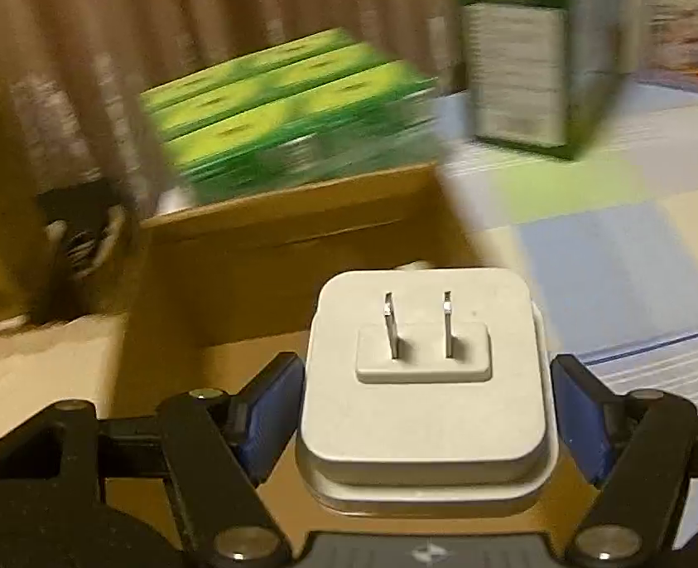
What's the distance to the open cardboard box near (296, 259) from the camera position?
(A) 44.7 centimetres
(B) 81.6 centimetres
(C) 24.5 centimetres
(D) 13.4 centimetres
A
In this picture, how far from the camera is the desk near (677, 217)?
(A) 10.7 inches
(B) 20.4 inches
B
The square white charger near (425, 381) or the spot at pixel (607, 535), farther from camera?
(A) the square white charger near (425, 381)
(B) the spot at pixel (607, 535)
A
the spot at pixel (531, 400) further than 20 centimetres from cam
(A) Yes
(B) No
B
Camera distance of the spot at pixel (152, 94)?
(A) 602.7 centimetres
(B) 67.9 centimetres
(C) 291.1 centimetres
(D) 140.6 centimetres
B
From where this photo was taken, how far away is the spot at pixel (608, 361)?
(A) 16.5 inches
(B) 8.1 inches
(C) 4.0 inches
A
